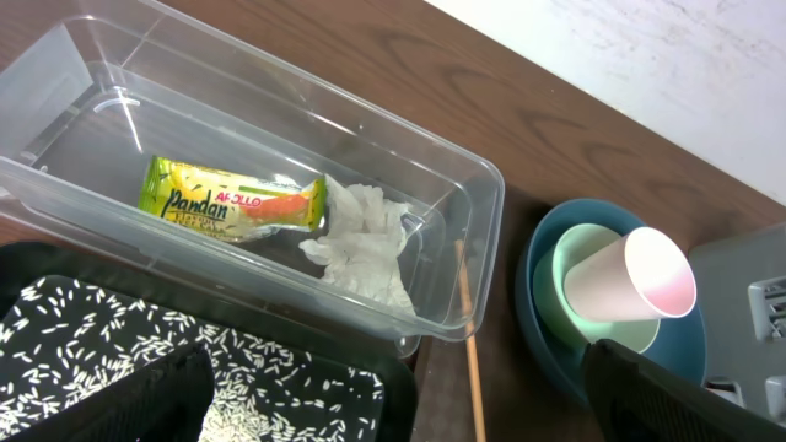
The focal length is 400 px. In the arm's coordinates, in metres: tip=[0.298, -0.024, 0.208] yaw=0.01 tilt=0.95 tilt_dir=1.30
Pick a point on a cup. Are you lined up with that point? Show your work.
Cup: pixel (631, 284)
Going straight down, the gripper lands at: (280, 391)
Gap right in the picture: about 0.243 m
Gap up in the picture: about 0.079 m
Picture right, in the arm's axes = (cos(yaw), sin(yaw)) = (cos(0.01), sin(0.01)) = (1.000, 0.010)
Picture up, in the arm's axes = (-sin(yaw), cos(yaw)) = (-0.010, 1.000)
Move = gap right * picture right + gap up * picture up = 0.243 * (1.000, 0.010) + 0.079 * (-0.010, 1.000) = (0.242, 0.081) m
Goal = tip + move = (0.298, -0.024) + (0.242, 0.081) = (0.540, 0.057) m
Distance to move = sqrt(0.242^2 + 0.081^2) = 0.255 m
Lined up (within 0.02 m)? 0.255 >= 0.02, so no
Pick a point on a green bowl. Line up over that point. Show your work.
Green bowl: pixel (585, 238)
Going straight down, the gripper lands at: (280, 391)
Gap right in the picture: about 0.251 m
Gap up in the picture: about 0.134 m
Picture right, in the arm's axes = (cos(yaw), sin(yaw)) = (cos(0.01), sin(0.01)) = (1.000, 0.010)
Picture up, in the arm's axes = (-sin(yaw), cos(yaw)) = (-0.010, 1.000)
Move = gap right * picture right + gap up * picture up = 0.251 * (1.000, 0.010) + 0.134 * (-0.010, 1.000) = (0.250, 0.137) m
Goal = tip + move = (0.298, -0.024) + (0.250, 0.137) = (0.548, 0.113) m
Distance to move = sqrt(0.250^2 + 0.137^2) = 0.285 m
Lined up already (within 0.02 m)? 0.285 >= 0.02, so no
